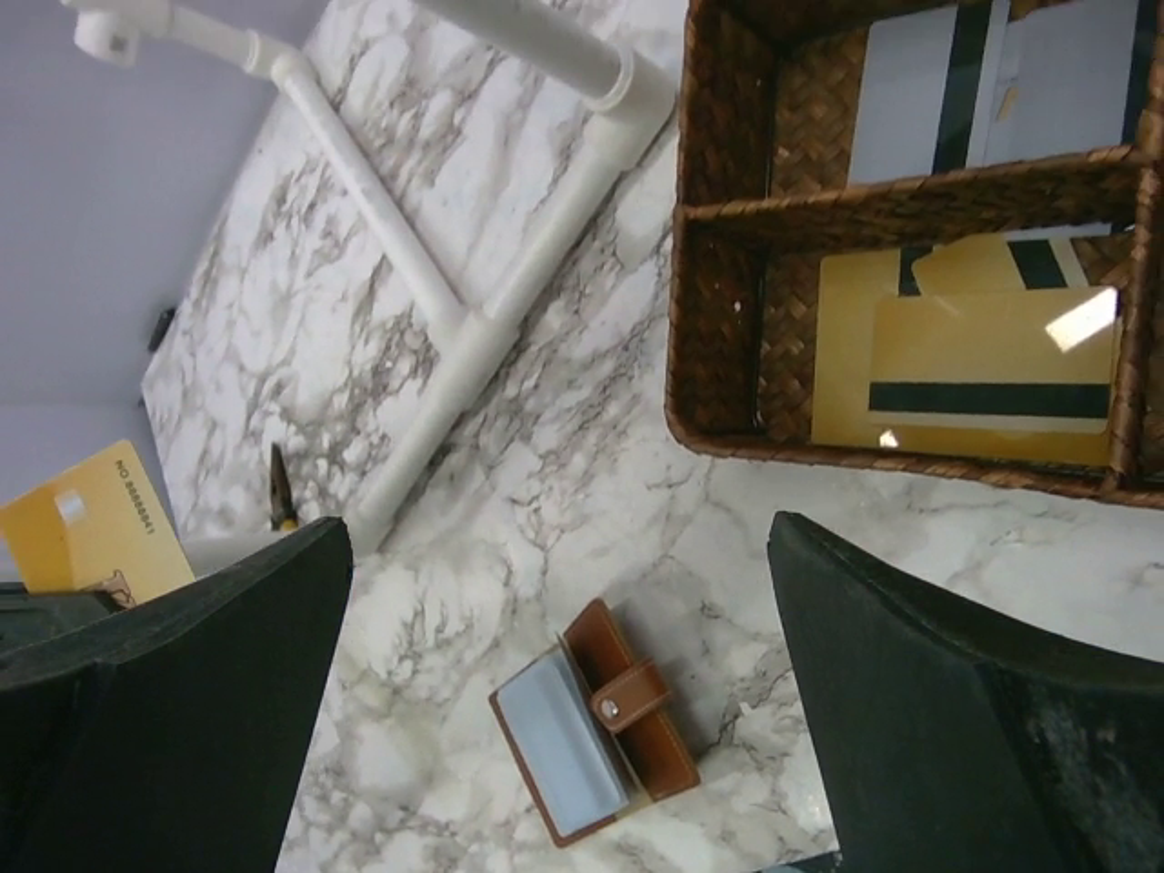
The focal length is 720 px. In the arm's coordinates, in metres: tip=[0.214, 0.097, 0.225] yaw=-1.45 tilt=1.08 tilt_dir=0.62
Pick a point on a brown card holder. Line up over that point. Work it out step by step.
Brown card holder: at (628, 701)
Spot straight below the gripper: (902, 485)
Offset right in the picture ≈ -0.114 m
Offset up in the picture ≈ -0.105 m
Picture right, in the arm's axes = (cos(yaw), sin(yaw)) = (cos(-1.45), sin(-1.45)) = (0.121, -0.993)
Picture up, in the arm's axes = (-sin(yaw), cos(yaw)) = (0.993, 0.121)
Move = offset right × picture right + offset up × picture up = -0.114 × (0.121, -0.993) + (-0.105) × (0.993, 0.121) = (-0.118, 0.100) m
Goal = tip + move = (0.214, 0.097) + (-0.118, 0.100) = (0.096, 0.197) m
Distance to move = √((-0.118)² + 0.100²) = 0.155 m
Lined up already (within 0.02 m)? 0.155 ≥ 0.02, so no
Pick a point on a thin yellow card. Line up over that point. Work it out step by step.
Thin yellow card: at (86, 531)
Spot straight below the gripper: (902, 485)
Offset right in the picture ≈ -0.157 m
Offset up in the picture ≈ -0.006 m
Picture right, in the arm's axes = (cos(yaw), sin(yaw)) = (cos(-1.45), sin(-1.45)) = (0.121, -0.993)
Picture up, in the arm's axes = (-sin(yaw), cos(yaw)) = (0.993, 0.121)
Move = offset right × picture right + offset up × picture up = -0.157 × (0.121, -0.993) + (-0.006) × (0.993, 0.121) = (-0.025, 0.155) m
Goal = tip + move = (0.214, 0.097) + (-0.025, 0.155) = (0.189, 0.252) m
Distance to move = √((-0.025)² + 0.155²) = 0.157 m
Lined up already (within 0.02 m)? 0.157 ≥ 0.02, so no
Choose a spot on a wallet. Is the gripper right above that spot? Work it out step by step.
Wallet: at (601, 753)
Spot straight below the gripper: (902, 485)
Offset right in the picture ≈ -0.163 m
Offset up in the picture ≈ -0.156 m
Picture right, in the arm's axes = (cos(yaw), sin(yaw)) = (cos(-1.45), sin(-1.45)) = (0.121, -0.993)
Picture up, in the arm's axes = (-sin(yaw), cos(yaw)) = (0.993, 0.121)
Move = offset right × picture right + offset up × picture up = -0.163 × (0.121, -0.993) + (-0.156) × (0.993, 0.121) = (-0.175, 0.143) m
Goal = tip + move = (0.214, 0.097) + (-0.175, 0.143) = (0.039, 0.240) m
Distance to move = √((-0.175)² + 0.143²) = 0.226 m
Lined up (within 0.02 m)? 0.226 ≥ 0.02, so no
